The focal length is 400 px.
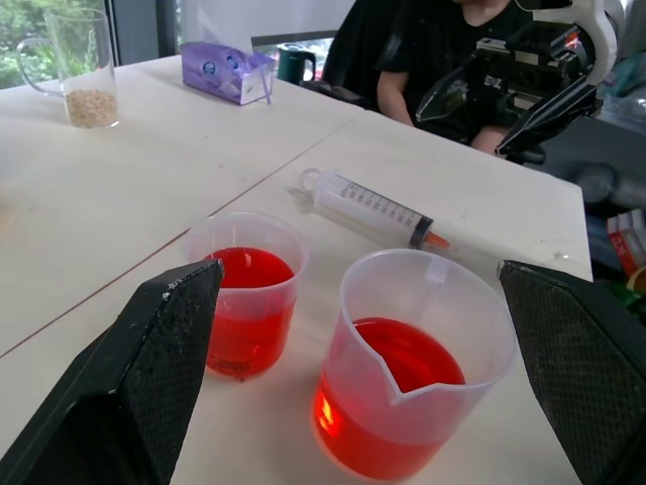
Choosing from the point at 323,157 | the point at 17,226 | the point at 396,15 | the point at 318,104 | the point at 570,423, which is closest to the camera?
the point at 570,423

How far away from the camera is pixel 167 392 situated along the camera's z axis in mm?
69

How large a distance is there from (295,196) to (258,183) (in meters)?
0.046

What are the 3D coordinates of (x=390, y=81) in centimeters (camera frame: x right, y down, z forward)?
(19.2, -44.7, 107.9)

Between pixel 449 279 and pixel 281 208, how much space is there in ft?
0.759

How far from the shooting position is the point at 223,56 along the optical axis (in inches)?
23.88

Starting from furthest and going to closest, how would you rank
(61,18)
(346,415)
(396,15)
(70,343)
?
1. (396,15)
2. (61,18)
3. (70,343)
4. (346,415)

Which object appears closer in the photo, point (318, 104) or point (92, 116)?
point (92, 116)

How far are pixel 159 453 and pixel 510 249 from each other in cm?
45.3

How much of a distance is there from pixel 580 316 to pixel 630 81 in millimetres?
1629

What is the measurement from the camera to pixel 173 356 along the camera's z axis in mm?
71

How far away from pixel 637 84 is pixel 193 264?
5.444ft

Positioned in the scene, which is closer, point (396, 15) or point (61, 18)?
point (61, 18)

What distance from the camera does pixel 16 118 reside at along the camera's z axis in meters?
0.475

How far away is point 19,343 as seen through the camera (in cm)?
25.3

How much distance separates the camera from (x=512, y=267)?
94mm

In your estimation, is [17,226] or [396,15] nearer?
[17,226]

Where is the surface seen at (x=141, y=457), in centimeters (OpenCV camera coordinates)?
(-2.8, 3.3, 6.2)

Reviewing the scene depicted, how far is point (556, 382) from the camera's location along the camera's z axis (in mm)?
76

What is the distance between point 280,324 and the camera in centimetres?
24.9

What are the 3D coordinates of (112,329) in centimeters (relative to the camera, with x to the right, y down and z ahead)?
(-3.4, 1.4, 6.5)

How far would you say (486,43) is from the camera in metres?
0.295

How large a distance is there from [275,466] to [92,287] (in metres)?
0.187
